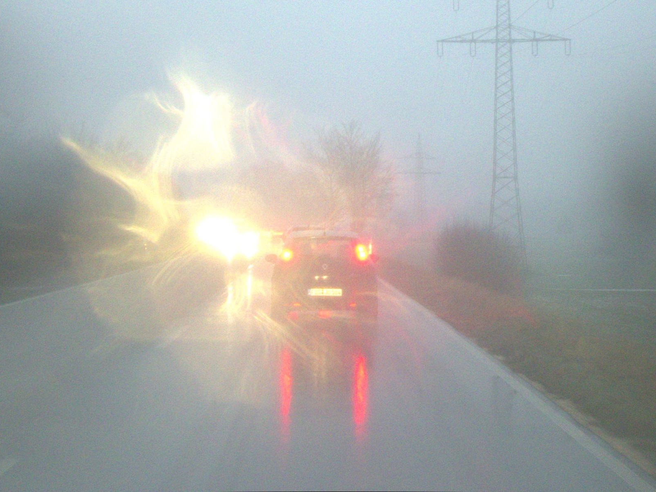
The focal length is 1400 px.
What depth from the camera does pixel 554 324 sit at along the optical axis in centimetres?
1945

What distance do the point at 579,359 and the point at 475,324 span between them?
612 cm

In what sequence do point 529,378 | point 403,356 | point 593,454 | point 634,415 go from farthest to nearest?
point 403,356 → point 529,378 → point 634,415 → point 593,454

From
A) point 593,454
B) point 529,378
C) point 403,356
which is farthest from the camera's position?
point 403,356

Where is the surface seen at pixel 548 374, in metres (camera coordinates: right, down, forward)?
(2.26, 1.31, 14.40)

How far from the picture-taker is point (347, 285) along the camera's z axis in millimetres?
20746

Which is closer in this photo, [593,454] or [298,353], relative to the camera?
[593,454]

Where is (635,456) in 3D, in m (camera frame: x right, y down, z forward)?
(2.11, 1.43, 9.63)

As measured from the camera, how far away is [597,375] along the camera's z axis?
13419 mm

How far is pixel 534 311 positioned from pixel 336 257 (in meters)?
3.00

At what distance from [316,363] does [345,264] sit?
4.95ft

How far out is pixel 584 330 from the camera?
57.2 ft

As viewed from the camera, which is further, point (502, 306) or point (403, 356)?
point (502, 306)

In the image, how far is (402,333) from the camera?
2072 cm

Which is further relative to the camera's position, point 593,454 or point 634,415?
point 634,415

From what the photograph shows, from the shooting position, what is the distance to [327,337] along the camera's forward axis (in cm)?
2077

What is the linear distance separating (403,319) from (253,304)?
223 cm

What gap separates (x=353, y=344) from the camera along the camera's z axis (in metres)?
20.7

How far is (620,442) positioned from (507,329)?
9.07 meters

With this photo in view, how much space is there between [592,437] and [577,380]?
312 centimetres

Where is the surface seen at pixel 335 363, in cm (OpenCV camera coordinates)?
(11, 171, 2068)

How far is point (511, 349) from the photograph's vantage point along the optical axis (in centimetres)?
1728

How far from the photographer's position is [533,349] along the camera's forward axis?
16.5 m
